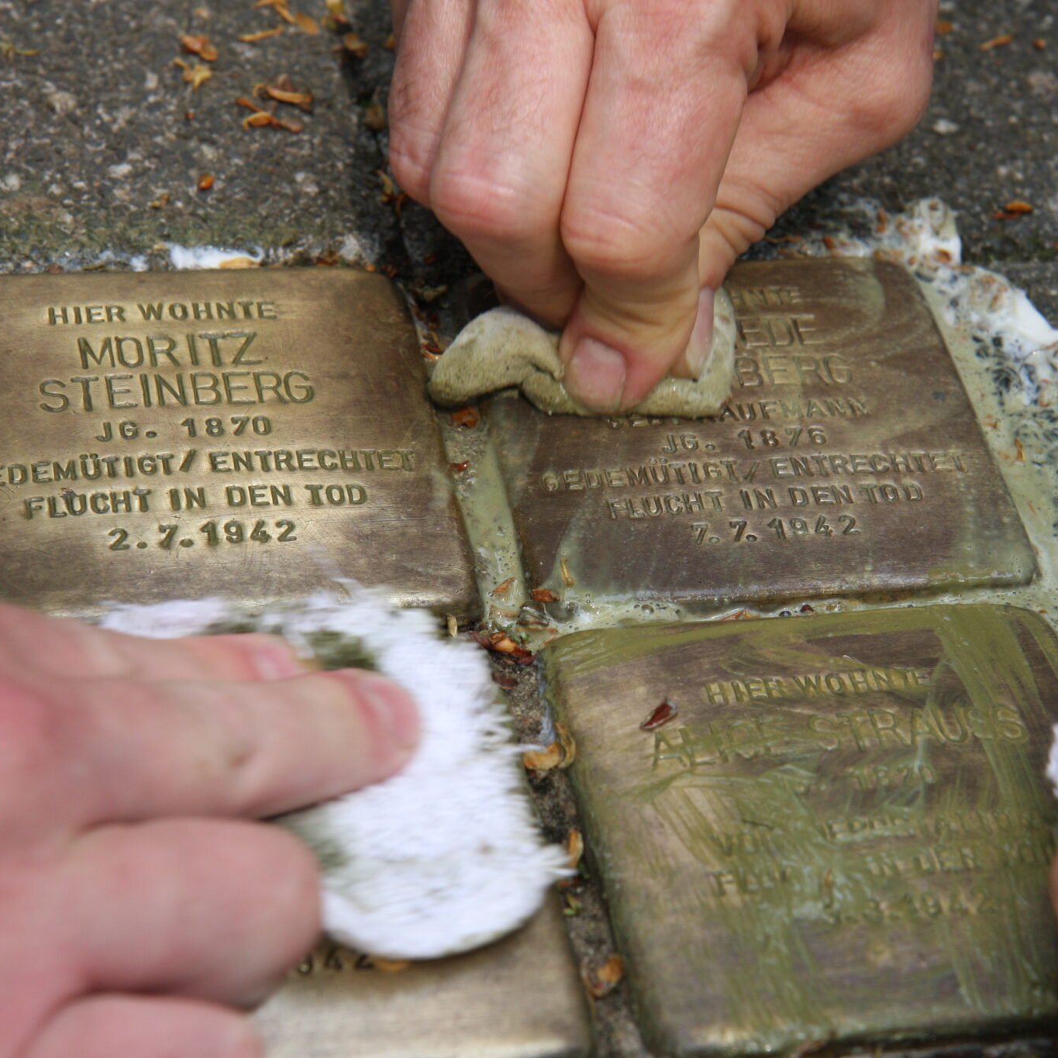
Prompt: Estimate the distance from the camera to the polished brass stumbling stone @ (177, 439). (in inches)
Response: Depth: 14.9 in.

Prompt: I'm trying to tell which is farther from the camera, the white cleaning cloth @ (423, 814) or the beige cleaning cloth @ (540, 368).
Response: the beige cleaning cloth

